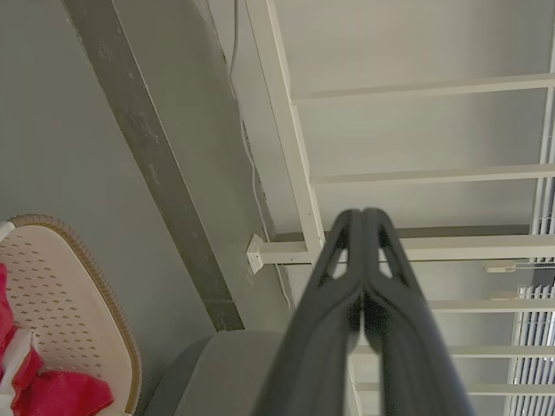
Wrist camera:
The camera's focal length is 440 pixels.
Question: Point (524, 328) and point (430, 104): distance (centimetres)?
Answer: Estimated: 68.5 cm.

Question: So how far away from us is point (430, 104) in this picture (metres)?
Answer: Point (430, 104) sits about 1.003 m away.

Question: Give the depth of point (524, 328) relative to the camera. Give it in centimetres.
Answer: Somewhere near 113.4 cm.

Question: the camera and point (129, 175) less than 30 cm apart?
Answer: no

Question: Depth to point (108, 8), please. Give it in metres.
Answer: About 0.653 m.

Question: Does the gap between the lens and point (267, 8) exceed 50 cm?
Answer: yes

